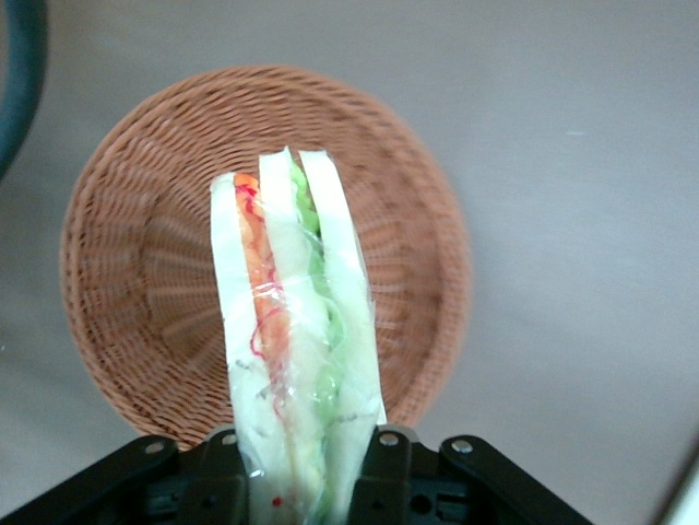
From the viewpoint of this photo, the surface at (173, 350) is 14 inches away.
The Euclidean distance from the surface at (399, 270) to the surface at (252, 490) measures 9 inches.
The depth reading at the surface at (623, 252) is 13 inches.
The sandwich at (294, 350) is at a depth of 5 inches.
